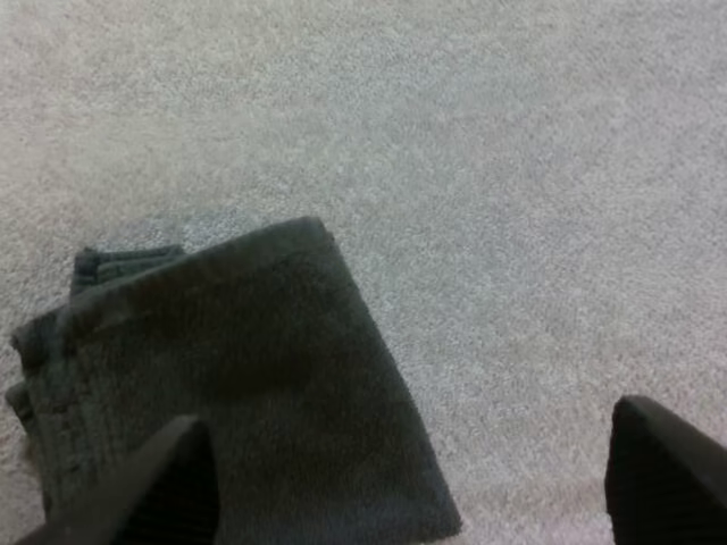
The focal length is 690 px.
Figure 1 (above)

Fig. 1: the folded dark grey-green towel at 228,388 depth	0.276 metres
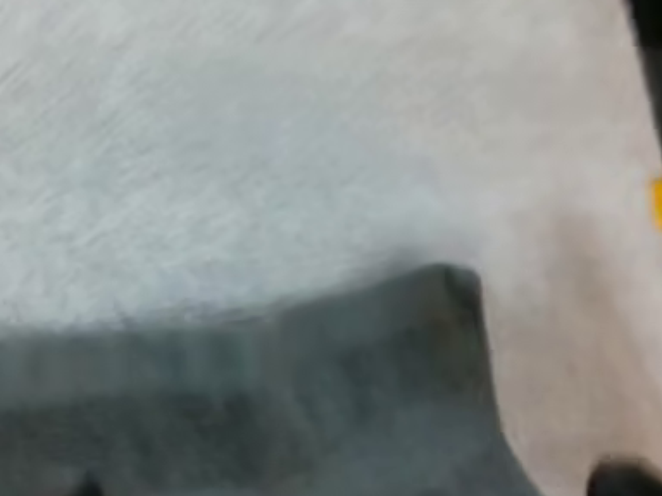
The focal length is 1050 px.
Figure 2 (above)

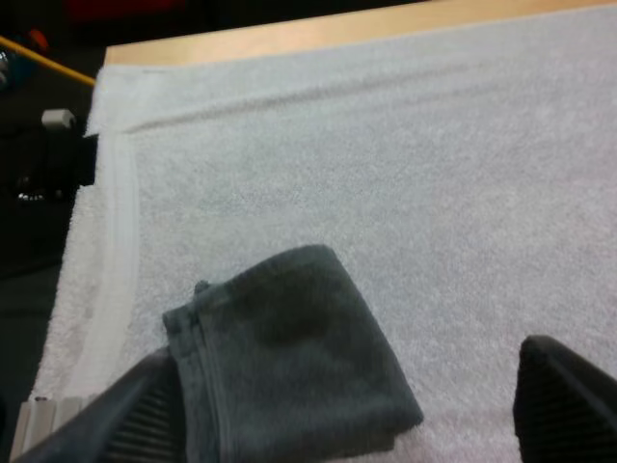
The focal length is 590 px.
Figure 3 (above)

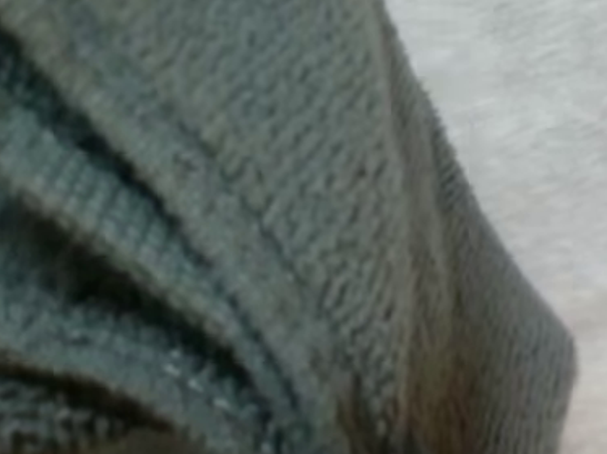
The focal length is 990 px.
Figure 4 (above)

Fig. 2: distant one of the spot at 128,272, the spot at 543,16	The spot at 543,16
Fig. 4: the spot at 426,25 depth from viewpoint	0.237 metres
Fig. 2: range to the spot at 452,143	0.418 metres
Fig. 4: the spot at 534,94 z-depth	0.242 metres
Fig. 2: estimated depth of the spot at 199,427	0.281 metres
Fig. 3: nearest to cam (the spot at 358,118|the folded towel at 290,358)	The folded towel at 290,358
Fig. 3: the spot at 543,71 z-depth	0.587 metres
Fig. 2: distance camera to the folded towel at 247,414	0.296 metres
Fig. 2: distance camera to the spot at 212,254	0.300 metres
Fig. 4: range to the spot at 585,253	0.249 metres
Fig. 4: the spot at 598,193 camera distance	0.247 metres
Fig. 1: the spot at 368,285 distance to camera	0.328 metres
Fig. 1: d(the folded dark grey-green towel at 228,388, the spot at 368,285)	0.086 metres
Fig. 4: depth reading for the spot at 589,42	0.242 metres
